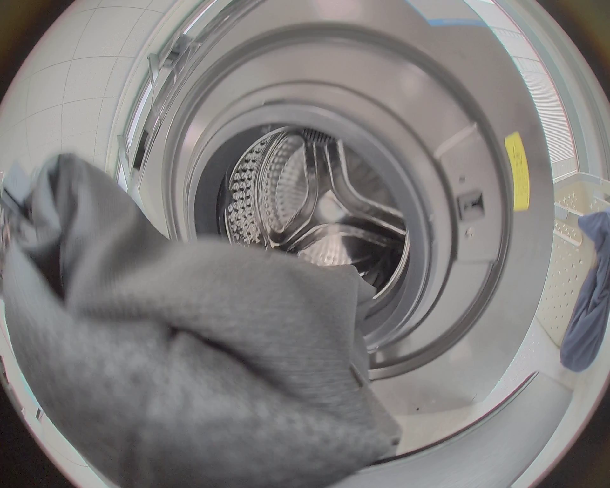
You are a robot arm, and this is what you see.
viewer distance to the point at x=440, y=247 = 10.7 cm
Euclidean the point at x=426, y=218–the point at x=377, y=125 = 7.6 cm
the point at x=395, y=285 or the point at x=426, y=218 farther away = The point at x=395, y=285
